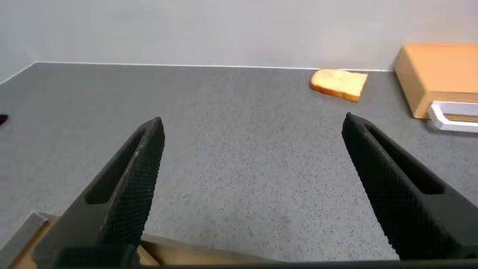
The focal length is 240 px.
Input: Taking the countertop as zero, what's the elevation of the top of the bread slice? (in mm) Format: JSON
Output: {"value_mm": 21}
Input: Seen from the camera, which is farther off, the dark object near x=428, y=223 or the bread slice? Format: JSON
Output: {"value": "bread slice"}
